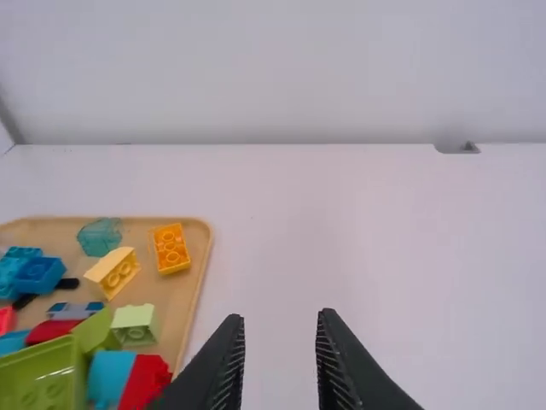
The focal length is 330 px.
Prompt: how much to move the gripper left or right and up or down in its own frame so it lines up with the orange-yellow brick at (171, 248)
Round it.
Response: Move the gripper 0.11 m left and 0.12 m down.

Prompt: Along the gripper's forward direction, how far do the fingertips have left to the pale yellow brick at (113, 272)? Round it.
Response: Around 0.19 m to go.

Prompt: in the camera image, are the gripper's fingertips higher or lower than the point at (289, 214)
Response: In the camera image, the gripper's fingertips appear lower than the point at (289, 214).

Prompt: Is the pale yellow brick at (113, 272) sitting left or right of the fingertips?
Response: That's left.

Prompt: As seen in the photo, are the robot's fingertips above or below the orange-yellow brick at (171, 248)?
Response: The robot's fingertips appear below the orange-yellow brick at (171, 248) in the photo.

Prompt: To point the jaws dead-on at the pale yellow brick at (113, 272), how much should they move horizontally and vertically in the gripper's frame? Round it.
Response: To line the gripper up with the pale yellow brick at (113, 272) in its own frame, it should move 0.16 m left and 0.13 m down.

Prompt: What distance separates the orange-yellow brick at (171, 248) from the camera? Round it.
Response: The depth is 0.35 m.

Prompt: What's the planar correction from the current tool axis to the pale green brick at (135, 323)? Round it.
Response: In gripper coordinates, pointing the fingers straight at the pale green brick at (135, 323) calls for a shift of 0.12 m left and 0.13 m down.

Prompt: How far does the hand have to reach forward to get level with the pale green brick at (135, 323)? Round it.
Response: 0.13 m forward.

